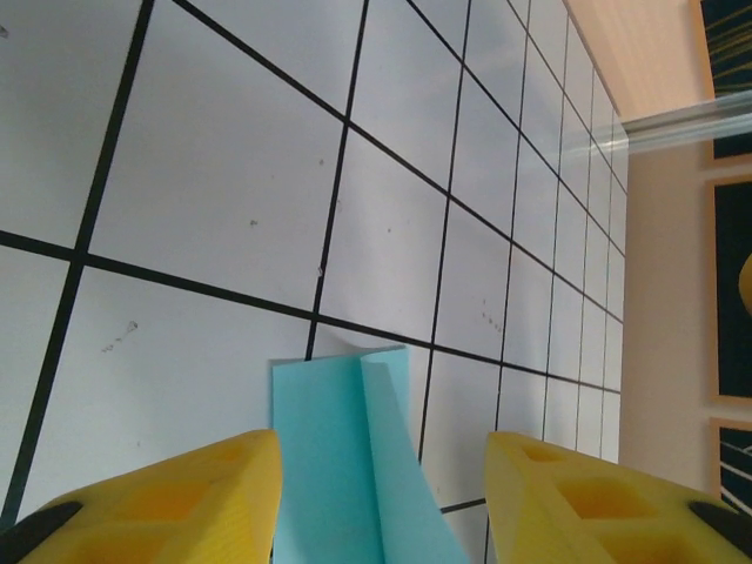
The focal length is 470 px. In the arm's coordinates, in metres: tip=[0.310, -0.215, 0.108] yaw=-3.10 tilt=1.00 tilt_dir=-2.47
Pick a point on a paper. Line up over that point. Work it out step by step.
Paper: pixel (358, 504)
Where the gripper would land: (148, 397)
Gap right in the picture ≈ 0.107 m
Gap up in the picture ≈ -0.069 m
Picture right, in the arm's axes = (cos(yaw), sin(yaw)) = (cos(-3.10), sin(-3.10)) = (-0.999, -0.042)
Picture up, in the arm's axes = (-sin(yaw), cos(yaw)) = (0.042, -0.999)
Move = gap right · picture right + gap up · picture up = 0.107 · (-0.999, -0.042) + (-0.069) · (0.042, -0.999) = (-0.110, 0.064) m
Target = tip + move = (0.310, -0.215) + (-0.110, 0.064) = (0.200, -0.151) m
Distance to move = √((-0.110)² + 0.064²) = 0.127 m
Lined up before the move (within 0.02 m)? 0.127 ≥ 0.02, so no
